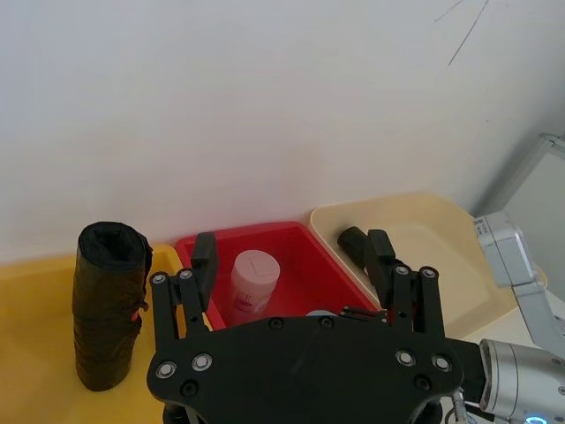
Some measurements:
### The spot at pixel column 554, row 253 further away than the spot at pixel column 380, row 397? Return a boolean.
True

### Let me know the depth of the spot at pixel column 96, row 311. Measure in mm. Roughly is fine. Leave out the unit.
247

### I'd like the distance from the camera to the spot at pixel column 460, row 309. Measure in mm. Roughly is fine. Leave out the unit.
553

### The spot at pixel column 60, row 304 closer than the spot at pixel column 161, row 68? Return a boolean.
False

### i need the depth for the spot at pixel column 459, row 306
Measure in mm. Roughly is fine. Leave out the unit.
559

